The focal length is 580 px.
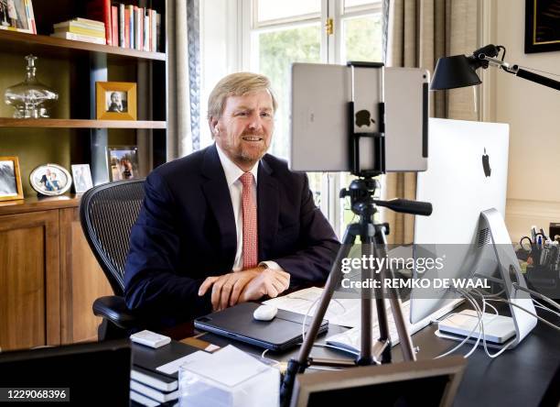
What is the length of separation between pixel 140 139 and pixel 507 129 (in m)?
2.51

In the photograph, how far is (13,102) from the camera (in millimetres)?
2932

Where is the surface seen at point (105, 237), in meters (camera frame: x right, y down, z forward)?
(-0.58, 0.11, 1.91)

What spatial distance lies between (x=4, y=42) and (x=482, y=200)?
95.3 inches

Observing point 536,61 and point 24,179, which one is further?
point 24,179

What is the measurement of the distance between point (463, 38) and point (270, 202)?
4.52 ft

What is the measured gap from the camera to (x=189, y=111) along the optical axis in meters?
3.63

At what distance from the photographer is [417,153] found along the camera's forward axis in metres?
1.03

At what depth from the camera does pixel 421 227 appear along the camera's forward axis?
3.52 ft

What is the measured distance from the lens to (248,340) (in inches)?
47.6

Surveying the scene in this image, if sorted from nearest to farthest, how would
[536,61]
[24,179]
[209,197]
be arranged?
[209,197], [536,61], [24,179]

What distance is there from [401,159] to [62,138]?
8.83 ft

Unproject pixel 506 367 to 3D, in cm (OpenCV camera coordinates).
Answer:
(44, 32, 114)

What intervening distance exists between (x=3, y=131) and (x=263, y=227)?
1817 millimetres

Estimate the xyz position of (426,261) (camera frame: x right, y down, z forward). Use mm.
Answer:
(285, 113, 1125)

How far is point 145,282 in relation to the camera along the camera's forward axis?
1654 millimetres

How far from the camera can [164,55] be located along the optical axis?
333 centimetres

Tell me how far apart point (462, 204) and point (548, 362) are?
0.36 meters

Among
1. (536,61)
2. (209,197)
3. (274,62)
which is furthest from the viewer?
(274,62)

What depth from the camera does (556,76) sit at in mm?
2566

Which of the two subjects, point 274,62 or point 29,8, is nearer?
point 29,8

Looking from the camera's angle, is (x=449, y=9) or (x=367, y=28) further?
(x=367, y=28)

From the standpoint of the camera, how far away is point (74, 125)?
2953mm
